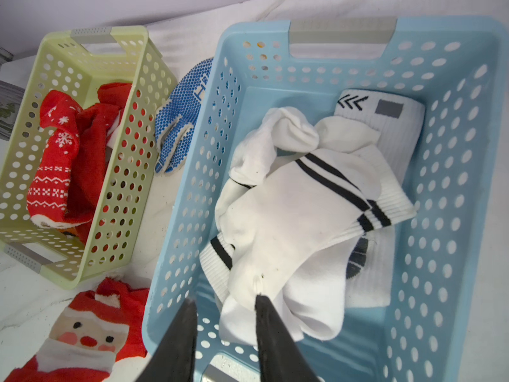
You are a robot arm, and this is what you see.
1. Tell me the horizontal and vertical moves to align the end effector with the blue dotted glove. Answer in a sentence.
Relative to where the gripper currently aims, the blue dotted glove lies 68mm to the left and 37mm up.
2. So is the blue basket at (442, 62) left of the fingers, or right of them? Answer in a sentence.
The blue basket lies to the gripper's right.
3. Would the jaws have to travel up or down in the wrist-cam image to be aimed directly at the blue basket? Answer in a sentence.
To face the blue basket head-on, the arm should shift in its camera frame up.
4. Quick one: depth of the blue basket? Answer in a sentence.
In camera coordinates, the blue basket has a depth of 174mm.
